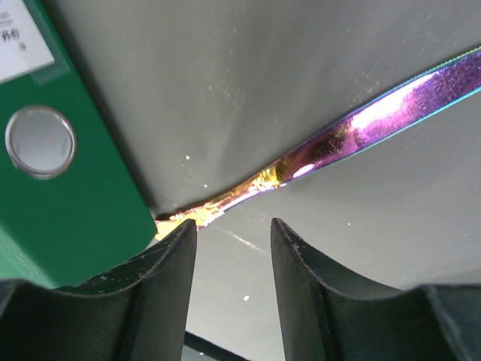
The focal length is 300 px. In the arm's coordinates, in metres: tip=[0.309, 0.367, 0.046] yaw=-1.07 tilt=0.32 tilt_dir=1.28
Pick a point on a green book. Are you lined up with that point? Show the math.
Green book: pixel (76, 218)
Where the gripper would land: (244, 189)
Gap right in the picture ≈ -0.071 m
Gap up in the picture ≈ 0.007 m (measured in the arm's xy plane; from this camera angle, the point appears below the landing spot)
Picture right, in the arm's axes = (cos(yaw), sin(yaw)) = (cos(-1.07), sin(-1.07)) = (0.480, -0.877)
Picture up, in the arm's axes = (-sin(yaw), cos(yaw)) = (0.877, 0.480)
Move = gap right × picture right + gap up × picture up = -0.071 × (0.480, -0.877) + 0.007 × (0.877, 0.480) = (-0.028, 0.066) m
Goal = tip + move = (0.309, 0.367) + (-0.028, 0.066) = (0.281, 0.433) m
Distance to move = √((-0.028)² + 0.066²) = 0.072 m
Lined up (within 0.02 m)? 0.072 ≥ 0.02, so no
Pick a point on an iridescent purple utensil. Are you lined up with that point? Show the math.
Iridescent purple utensil: pixel (422, 97)
Where the gripper would land: (244, 189)
Gap right in the picture ≈ 0.072 m
Gap up in the picture ≈ 0.063 m
Picture right, in the arm's axes = (cos(yaw), sin(yaw)) = (cos(-1.07), sin(-1.07)) = (0.480, -0.877)
Picture up, in the arm's axes = (-sin(yaw), cos(yaw)) = (0.877, 0.480)
Move = gap right × picture right + gap up × picture up = 0.072 × (0.480, -0.877) + 0.063 × (0.877, 0.480) = (0.090, -0.033) m
Goal = tip + move = (0.309, 0.367) + (0.090, -0.033) = (0.399, 0.334) m
Distance to move = √(0.090² + (-0.033)²) = 0.096 m
Lined up (within 0.02 m)? 0.096 ≥ 0.02, so no
